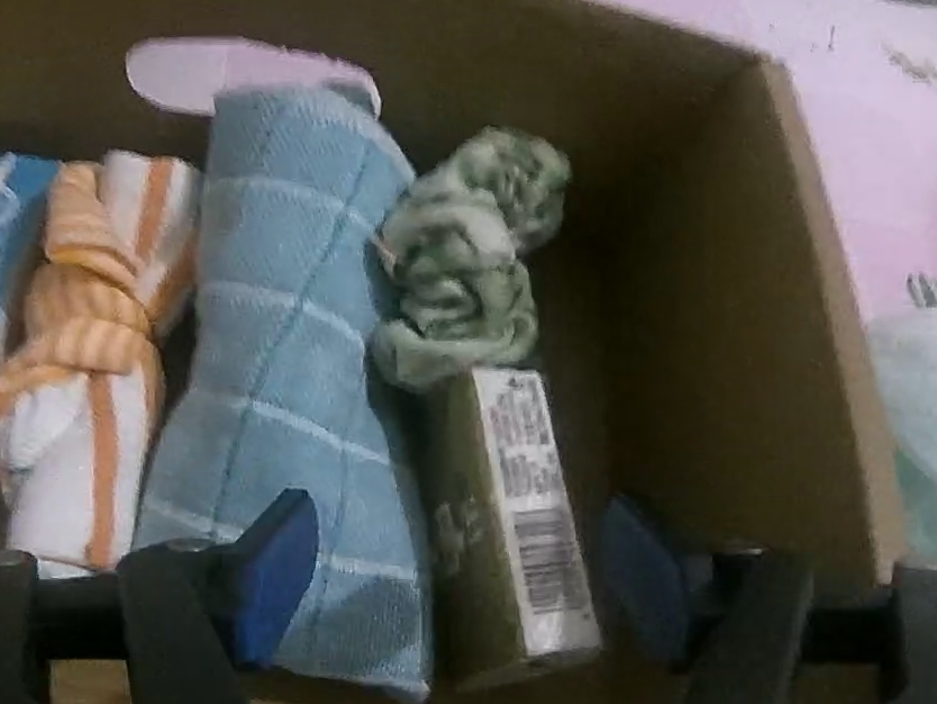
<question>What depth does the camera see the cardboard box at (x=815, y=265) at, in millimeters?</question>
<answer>That's 178 mm.</answer>
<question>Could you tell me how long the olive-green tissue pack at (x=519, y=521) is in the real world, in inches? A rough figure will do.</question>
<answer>I'd say 3 in.</answer>
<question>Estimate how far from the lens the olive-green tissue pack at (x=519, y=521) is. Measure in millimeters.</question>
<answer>Maybe 191 mm.</answer>
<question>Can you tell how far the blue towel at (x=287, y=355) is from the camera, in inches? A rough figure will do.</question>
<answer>I'd estimate 8 in.</answer>
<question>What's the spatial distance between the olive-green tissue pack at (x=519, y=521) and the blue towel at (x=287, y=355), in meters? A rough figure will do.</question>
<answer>It comes to 0.07 m.</answer>
